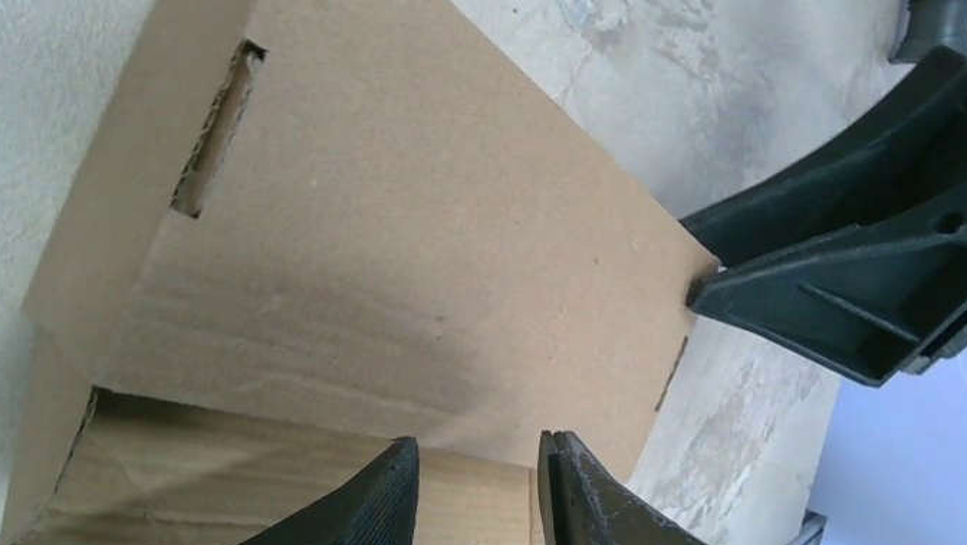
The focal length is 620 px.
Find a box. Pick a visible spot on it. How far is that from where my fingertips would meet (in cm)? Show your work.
Where the fingertips would meet: pixel (487, 440), depth ≈ 14.8 cm
Box: pixel (361, 260), depth ≈ 12.5 cm
Forward = object depth - fingertip depth = 12.5 - 14.8 = -2.3 cm
Right of the fingertips ≈ -2.4 cm
Down from the fingertips ≈ -4.0 cm
Total distance = √(forward² + right² + down²) = √((-2.3)² + (-2.4)² + (-4.0)²) = 5.2 cm
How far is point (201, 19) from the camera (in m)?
0.11
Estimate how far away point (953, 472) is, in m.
0.60
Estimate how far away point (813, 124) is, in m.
0.41
